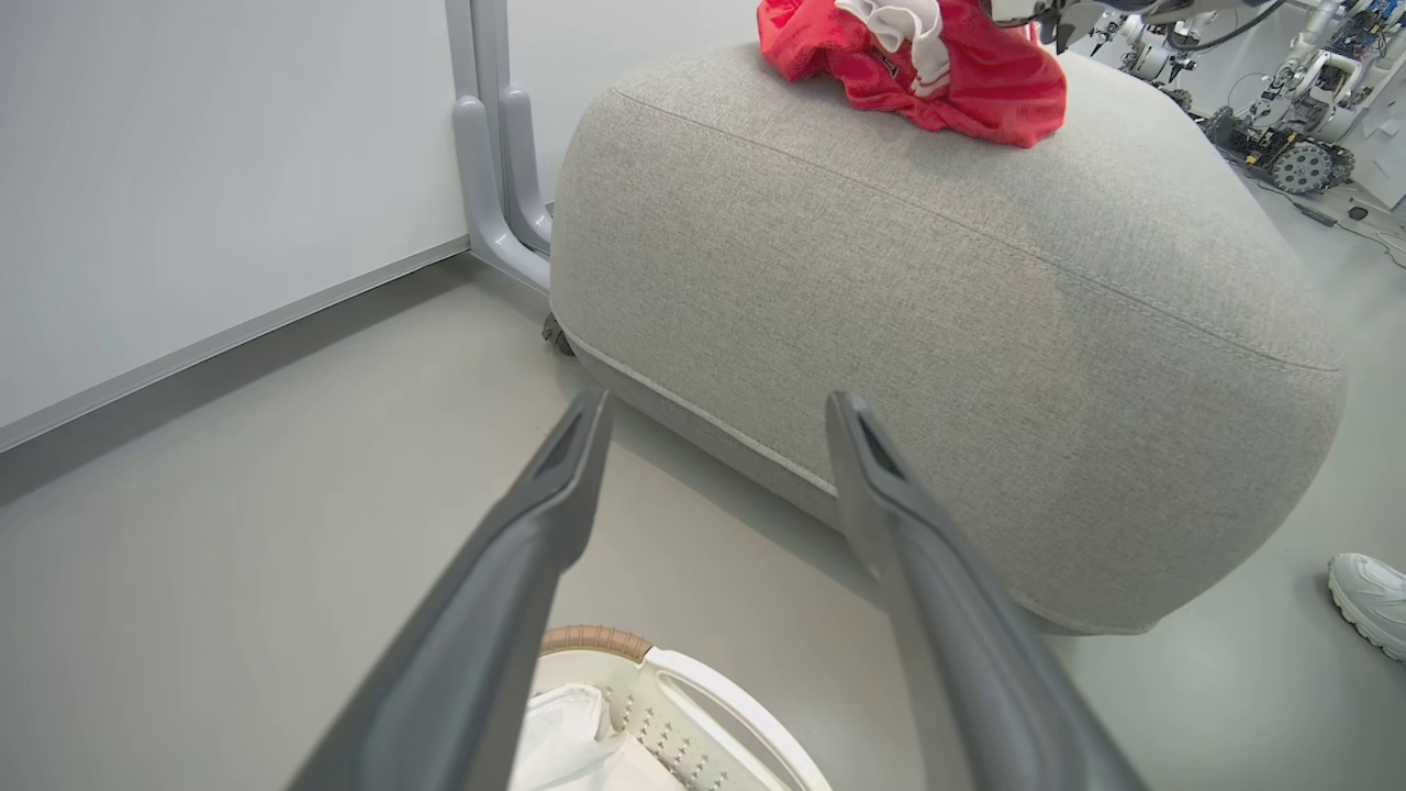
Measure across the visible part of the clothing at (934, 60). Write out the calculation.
Actual size ≈ 20.8 cm
Opposite edges: (759, 28), (1065, 85)
Apparent size = sqrt((1065 - 759)^2 + (85 - 28)^2) = 311 px
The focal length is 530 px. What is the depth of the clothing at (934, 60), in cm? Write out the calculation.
Distance from the camera = focal length * actual size / apparent size = 530 * 20.8 / 311 = 35.4 cm
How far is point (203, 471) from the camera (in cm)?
44.7
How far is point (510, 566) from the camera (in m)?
0.069
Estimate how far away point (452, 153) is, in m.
0.582
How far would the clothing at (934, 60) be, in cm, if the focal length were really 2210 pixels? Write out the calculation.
Distance from the camera = focal length * actual size / apparent size = 2210 * 20.8 / 311 = 147.8 cm
